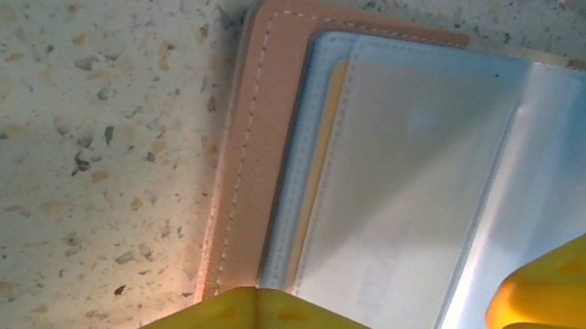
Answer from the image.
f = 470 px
| fingertip line-up move for the card holder at [262, 155] | 0.1 cm to the right, 3.0 cm up |
| tool tip to the credit cards at [312, 179] | 2.9 cm |
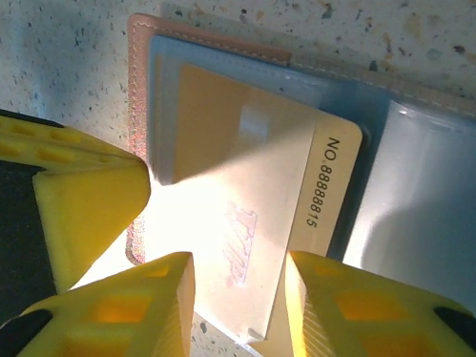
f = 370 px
| fingertip line-up move for the tan-gold credit card at [252, 185] | 0.4 cm to the right, 1.1 cm up |
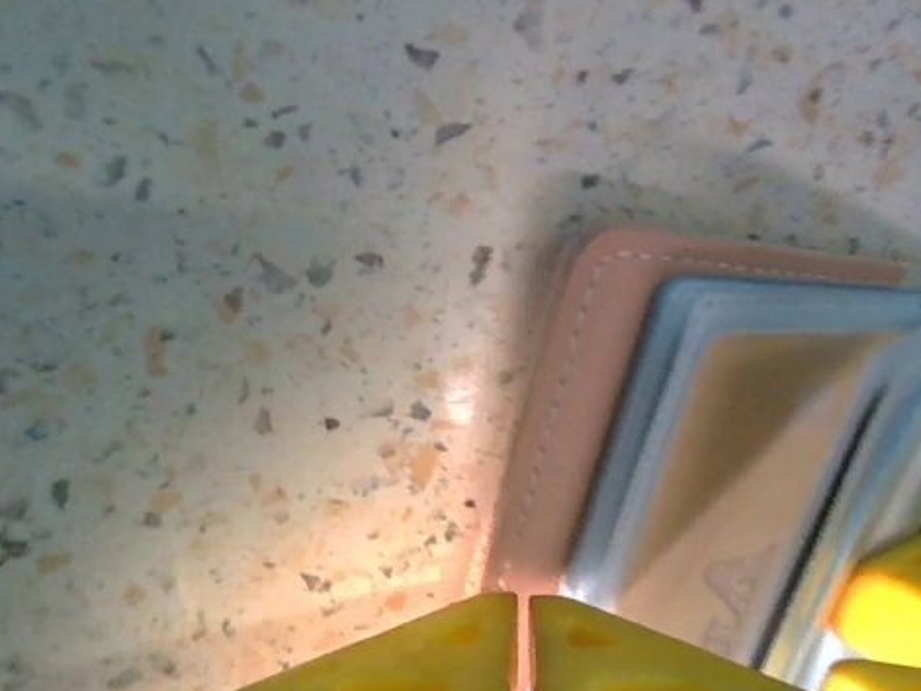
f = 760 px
| fingertip line-up move for the card holder at [562, 415] | 0.4 cm to the right, 2.6 cm up |
